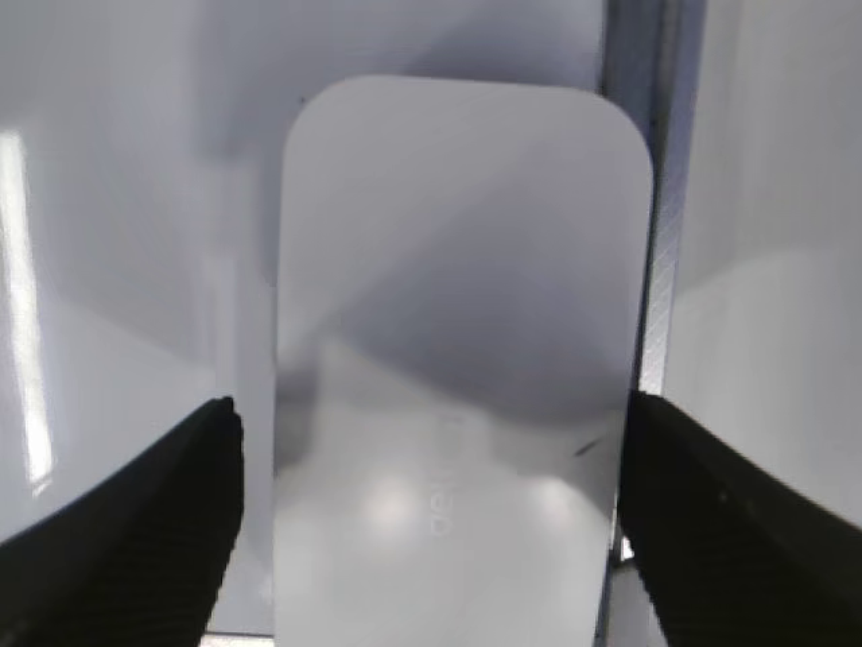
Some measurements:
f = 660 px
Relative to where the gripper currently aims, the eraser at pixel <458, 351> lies 1 centimeter to the right and 2 centimeters up.
